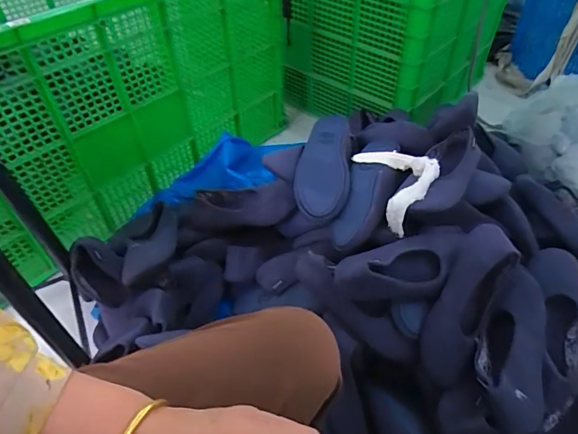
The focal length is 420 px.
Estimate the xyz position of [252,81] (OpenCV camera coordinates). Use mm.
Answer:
(-110, -420, 1311)

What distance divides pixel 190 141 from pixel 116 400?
3.031 ft

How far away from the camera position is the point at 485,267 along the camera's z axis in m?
0.640

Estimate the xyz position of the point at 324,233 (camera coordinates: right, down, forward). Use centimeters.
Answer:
(7.1, 3.3, 83.7)

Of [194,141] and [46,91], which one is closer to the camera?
[46,91]

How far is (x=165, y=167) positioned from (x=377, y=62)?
672 mm

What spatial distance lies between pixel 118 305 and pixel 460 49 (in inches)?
47.16

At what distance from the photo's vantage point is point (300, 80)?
1427mm

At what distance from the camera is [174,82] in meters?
1.035

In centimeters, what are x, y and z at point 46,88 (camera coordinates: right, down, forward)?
(-46.3, -24.7, 83.3)

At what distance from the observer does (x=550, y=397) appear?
593 mm

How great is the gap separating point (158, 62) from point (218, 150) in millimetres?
301

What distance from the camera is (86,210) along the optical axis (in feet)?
3.431

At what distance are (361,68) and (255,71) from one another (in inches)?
12.60

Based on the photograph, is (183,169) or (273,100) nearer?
(183,169)

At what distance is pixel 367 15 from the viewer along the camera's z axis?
113.8 centimetres

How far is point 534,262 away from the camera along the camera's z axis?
70.2 centimetres

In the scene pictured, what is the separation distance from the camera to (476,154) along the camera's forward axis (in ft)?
2.573

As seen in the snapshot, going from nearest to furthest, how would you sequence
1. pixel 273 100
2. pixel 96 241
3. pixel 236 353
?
1. pixel 236 353
2. pixel 96 241
3. pixel 273 100

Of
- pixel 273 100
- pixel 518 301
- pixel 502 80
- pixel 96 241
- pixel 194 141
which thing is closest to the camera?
pixel 518 301

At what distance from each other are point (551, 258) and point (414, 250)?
23.3 cm

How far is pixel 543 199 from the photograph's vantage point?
0.877 metres
